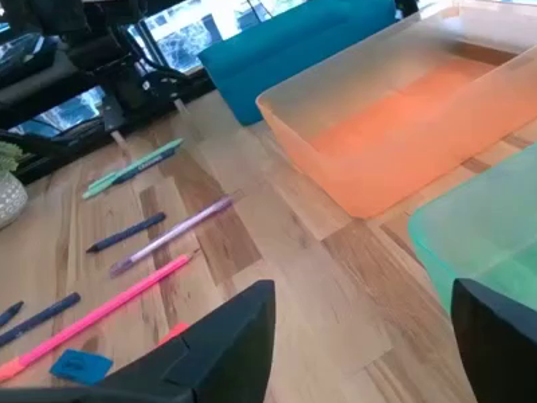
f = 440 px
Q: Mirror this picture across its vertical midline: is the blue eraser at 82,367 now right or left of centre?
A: right
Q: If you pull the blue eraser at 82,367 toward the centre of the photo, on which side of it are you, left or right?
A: right
